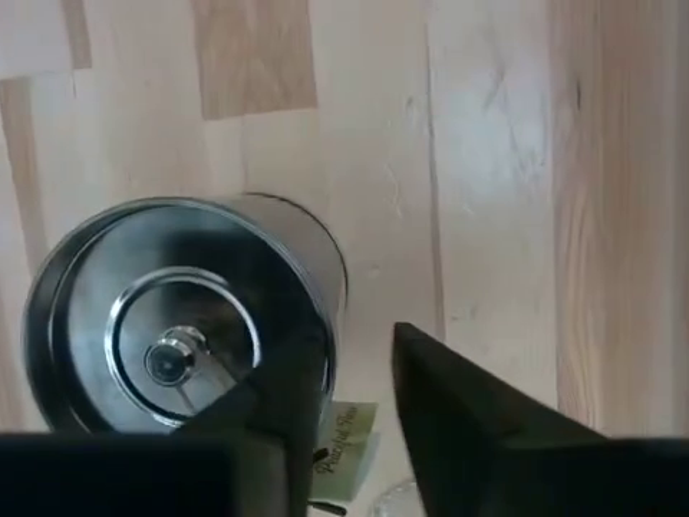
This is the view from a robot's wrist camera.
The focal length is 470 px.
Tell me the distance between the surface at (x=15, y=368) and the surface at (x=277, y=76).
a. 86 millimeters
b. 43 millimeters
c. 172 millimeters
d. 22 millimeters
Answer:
c
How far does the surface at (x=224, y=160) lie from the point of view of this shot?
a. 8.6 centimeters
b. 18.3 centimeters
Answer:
b
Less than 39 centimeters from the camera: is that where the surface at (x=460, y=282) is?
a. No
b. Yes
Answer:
b
